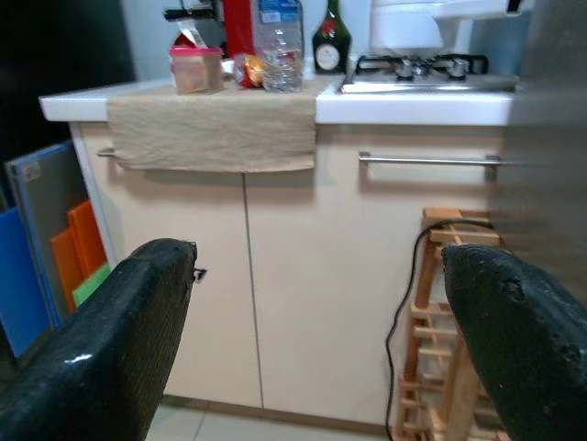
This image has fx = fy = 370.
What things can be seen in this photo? There is a counter with cream cabinets, a cloth, a plastic tub, bottles, a gas hob, a wooden rack, a black cable and some coloured panels, with two dark gripper fingers in front.
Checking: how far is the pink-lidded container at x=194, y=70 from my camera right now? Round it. 0.57 meters
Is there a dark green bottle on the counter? Yes, a dark green bottle stands towards the back of the counter.
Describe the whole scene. This is a kitchen seen from low down, with two dark gripper fingers in the foreground facing cream cabinets under a white counter. A beige cloth hangs over the counter edge, with bottles and a small tub on it and a gas hob to the right. A wooden rack and a black cable are on the right below the counter, and flat coloured panels lean on the left.
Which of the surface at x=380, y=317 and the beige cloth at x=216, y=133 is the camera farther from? The surface at x=380, y=317
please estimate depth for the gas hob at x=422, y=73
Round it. 0.59 meters
